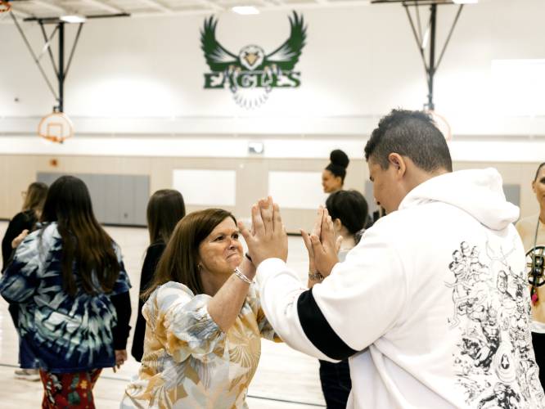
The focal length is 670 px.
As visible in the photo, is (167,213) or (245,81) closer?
(167,213)

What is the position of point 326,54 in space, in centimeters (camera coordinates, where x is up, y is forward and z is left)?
(417, 1873, -151)

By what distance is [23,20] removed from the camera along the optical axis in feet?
69.0

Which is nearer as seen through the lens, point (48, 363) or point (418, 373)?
point (418, 373)

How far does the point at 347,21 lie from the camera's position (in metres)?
18.4

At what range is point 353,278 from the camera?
168 cm

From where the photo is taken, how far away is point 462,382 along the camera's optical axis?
167cm

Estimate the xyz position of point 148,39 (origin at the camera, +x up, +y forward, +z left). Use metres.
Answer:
(4.98, 20.36, 3.75)

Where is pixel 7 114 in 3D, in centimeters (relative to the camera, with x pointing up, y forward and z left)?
(296, 2209, 868)

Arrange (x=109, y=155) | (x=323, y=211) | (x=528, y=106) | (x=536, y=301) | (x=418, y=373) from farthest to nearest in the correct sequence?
(x=109, y=155) > (x=528, y=106) > (x=536, y=301) > (x=323, y=211) > (x=418, y=373)

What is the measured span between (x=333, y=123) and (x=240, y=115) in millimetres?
2828

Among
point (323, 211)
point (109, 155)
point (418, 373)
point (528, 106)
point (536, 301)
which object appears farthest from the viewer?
point (109, 155)

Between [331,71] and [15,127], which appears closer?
[331,71]

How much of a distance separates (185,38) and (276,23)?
2834 millimetres

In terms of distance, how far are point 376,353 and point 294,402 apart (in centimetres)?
395

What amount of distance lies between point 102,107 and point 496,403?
20449 mm

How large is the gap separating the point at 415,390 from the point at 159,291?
1128 millimetres

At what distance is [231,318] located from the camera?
2.32 meters

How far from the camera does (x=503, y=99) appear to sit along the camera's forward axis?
1705cm

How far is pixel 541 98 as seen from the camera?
16.8 m

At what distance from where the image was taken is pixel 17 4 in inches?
756

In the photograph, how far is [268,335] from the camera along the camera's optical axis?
2.73m

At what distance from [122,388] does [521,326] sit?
4543mm
